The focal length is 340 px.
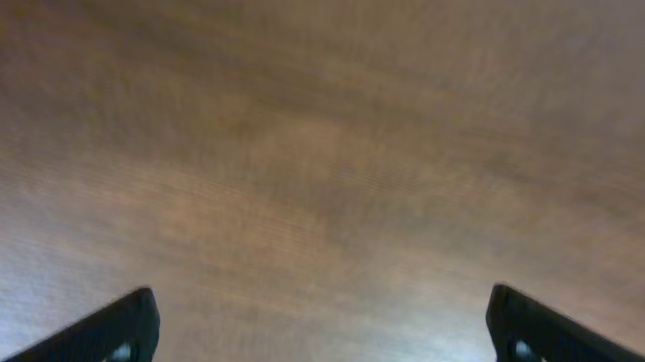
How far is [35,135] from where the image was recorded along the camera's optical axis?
0.15 meters

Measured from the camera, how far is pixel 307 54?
0.580ft

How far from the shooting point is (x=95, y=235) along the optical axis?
15.5cm

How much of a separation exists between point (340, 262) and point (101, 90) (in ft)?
0.46

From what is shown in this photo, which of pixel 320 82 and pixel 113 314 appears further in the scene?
pixel 320 82

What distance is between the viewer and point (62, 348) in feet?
0.20

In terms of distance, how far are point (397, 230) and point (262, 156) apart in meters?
0.08

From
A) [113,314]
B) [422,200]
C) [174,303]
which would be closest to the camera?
[113,314]

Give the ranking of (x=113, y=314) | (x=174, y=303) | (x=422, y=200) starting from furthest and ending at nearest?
1. (x=422, y=200)
2. (x=174, y=303)
3. (x=113, y=314)

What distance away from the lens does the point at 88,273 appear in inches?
6.03

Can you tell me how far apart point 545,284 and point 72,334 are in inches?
8.74

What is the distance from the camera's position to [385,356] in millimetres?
175

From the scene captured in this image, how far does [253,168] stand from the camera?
0.554 feet

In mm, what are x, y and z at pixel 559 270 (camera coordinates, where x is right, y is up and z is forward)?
(140, -53, 197)

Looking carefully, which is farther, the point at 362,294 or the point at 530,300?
the point at 362,294

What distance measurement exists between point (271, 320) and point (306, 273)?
1.11 inches

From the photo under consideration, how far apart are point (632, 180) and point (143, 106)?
11.29 inches

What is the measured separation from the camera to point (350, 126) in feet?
0.59

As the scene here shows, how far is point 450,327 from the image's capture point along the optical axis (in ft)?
0.60

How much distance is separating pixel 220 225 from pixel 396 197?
3.59 inches

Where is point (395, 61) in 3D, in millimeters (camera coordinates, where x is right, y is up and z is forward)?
(40, 65, 185)

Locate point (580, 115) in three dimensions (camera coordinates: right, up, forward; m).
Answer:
(0.159, 0.040, 0.206)

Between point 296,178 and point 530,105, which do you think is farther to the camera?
point 530,105
